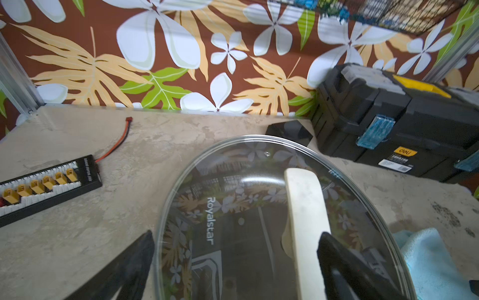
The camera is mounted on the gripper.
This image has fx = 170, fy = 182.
in-plane offset from the gripper's centerline to the cloth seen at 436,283	Right by 32.1cm, then down by 21.8cm
L/R of the lid seen at 230,185 w.r.t. gripper	Left
fingertips to the long cream-white bar handle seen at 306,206	10.0cm
the toolbox seen at 388,121 side-to-side offset relative to the gripper	Right by 32.5cm
